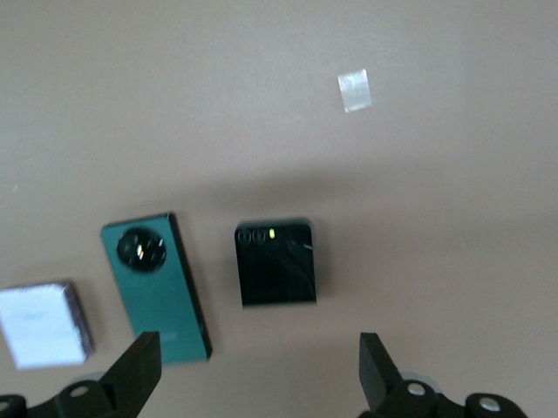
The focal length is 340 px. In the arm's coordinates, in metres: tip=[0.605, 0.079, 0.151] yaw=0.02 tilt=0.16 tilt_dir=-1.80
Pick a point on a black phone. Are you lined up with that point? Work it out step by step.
Black phone: pixel (275, 262)
Where the gripper would land: (276, 242)
Offset right in the image ≈ -0.002 m
Offset up in the image ≈ -0.020 m
Image right, in the arm's axes = (cos(yaw), sin(yaw)) = (cos(0.02), sin(0.02)) = (1.000, 0.020)
Image up, in the arm's axes = (-sin(yaw), cos(yaw)) = (-0.020, 1.000)
Move = offset right × image right + offset up × image up = -0.002 × (1.000, 0.020) + (-0.020) × (-0.020, 1.000) = (-0.002, -0.020) m
Goal = tip + move = (0.605, 0.079) + (-0.002, -0.020) = (0.603, 0.059) m
Length of the move = √((-0.002)² + (-0.020)²) = 0.02010 m
Lined up (within 0.02 m)? 0.02010 ≥ 0.02, so no
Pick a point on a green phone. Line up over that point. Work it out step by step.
Green phone: pixel (164, 296)
Where the gripper would land: (276, 242)
Offset right in the image ≈ -0.111 m
Offset up in the image ≈ -0.058 m
Image right, in the arm's axes = (cos(yaw), sin(yaw)) = (cos(0.02), sin(0.02)) = (1.000, 0.020)
Image up, in the arm's axes = (-sin(yaw), cos(yaw)) = (-0.020, 1.000)
Move = offset right × image right + offset up × image up = -0.111 × (1.000, 0.020) + (-0.058) × (-0.020, 1.000) = (-0.110, -0.060) m
Goal = tip + move = (0.605, 0.079) + (-0.110, -0.060) = (0.495, 0.019) m
Length of the move = √((-0.110)² + (-0.060)²) = 0.125 m
Lined up to begin with (within 0.02 m)? 0.125 ≥ 0.02, so no
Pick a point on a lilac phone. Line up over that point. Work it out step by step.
Lilac phone: pixel (44, 324)
Where the gripper would land: (276, 242)
Offset right in the image ≈ -0.235 m
Offset up in the image ≈ -0.086 m
Image right, in the arm's axes = (cos(yaw), sin(yaw)) = (cos(0.02), sin(0.02)) = (1.000, 0.020)
Image up, in the arm's axes = (-sin(yaw), cos(yaw)) = (-0.020, 1.000)
Move = offset right × image right + offset up × image up = -0.235 × (1.000, 0.020) + (-0.086) × (-0.020, 1.000) = (-0.233, -0.091) m
Goal = tip + move = (0.605, 0.079) + (-0.233, -0.091) = (0.372, -0.012) m
Length of the move = √((-0.233)² + (-0.091)²) = 0.250 m
Lined up to begin with (within 0.02 m)? 0.250 ≥ 0.02, so no
